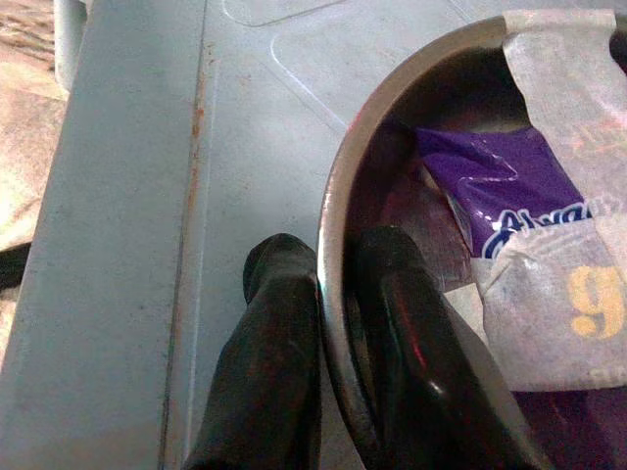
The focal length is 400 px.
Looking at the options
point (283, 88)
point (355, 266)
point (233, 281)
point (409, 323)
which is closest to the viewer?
point (409, 323)

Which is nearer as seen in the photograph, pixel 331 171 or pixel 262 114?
pixel 331 171

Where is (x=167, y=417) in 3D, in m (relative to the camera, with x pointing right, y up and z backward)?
(-0.033, -0.043, -0.090)

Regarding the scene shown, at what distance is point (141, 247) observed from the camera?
0.352 feet

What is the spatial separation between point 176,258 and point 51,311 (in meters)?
0.031

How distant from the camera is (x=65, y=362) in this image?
89 mm

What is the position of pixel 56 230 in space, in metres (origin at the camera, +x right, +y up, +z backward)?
(-0.067, 0.000, -0.103)

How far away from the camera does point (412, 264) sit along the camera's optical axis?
7.1 centimetres

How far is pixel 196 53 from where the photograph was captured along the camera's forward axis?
14.5cm

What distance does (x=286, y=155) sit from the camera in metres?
0.135

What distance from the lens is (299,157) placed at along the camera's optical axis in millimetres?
136

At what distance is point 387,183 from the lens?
119 millimetres

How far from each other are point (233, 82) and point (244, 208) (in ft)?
0.169

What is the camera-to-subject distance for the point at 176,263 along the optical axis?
108 millimetres

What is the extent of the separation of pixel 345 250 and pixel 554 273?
53 millimetres

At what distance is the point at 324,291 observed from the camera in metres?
0.079

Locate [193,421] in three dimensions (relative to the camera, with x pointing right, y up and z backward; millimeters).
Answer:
(-27, -44, -91)

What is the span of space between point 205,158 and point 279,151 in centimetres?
2.5

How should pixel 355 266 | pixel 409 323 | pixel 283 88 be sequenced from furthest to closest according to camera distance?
pixel 283 88 → pixel 355 266 → pixel 409 323

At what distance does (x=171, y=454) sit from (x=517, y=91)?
14.1 centimetres

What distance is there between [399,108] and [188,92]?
0.074 metres

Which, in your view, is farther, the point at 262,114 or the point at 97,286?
the point at 262,114

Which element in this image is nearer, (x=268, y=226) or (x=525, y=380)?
(x=525, y=380)
